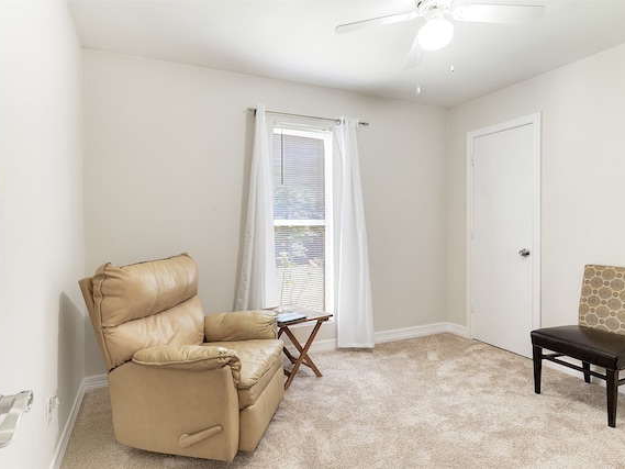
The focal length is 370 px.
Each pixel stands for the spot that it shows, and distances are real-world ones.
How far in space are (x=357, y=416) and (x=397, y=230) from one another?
211 centimetres

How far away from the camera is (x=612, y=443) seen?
208cm

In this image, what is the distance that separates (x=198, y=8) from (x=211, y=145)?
3.56 ft

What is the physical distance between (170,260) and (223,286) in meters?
0.78

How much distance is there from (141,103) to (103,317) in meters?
1.80

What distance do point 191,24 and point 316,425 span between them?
267cm

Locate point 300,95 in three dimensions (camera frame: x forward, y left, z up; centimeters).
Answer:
(346, 12, 131)

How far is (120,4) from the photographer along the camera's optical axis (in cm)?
220

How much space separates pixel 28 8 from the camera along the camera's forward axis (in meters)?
1.45

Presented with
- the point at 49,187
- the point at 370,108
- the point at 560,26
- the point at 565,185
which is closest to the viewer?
the point at 49,187

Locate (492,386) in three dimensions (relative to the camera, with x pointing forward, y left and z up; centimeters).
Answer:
(281, -135, -114)

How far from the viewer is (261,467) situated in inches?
72.0

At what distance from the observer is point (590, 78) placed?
2931 mm

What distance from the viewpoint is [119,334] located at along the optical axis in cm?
185

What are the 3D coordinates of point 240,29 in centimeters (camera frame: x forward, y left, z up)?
(248, 49, 138)

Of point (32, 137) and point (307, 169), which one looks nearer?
point (32, 137)

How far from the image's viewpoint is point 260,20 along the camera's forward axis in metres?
2.37

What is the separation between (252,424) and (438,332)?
2897mm

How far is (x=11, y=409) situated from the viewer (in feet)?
1.70

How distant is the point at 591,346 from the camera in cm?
232

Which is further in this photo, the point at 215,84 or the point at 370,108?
the point at 370,108

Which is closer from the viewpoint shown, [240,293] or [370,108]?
[240,293]

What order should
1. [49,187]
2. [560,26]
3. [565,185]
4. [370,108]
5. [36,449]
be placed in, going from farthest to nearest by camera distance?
[370,108]
[565,185]
[560,26]
[49,187]
[36,449]
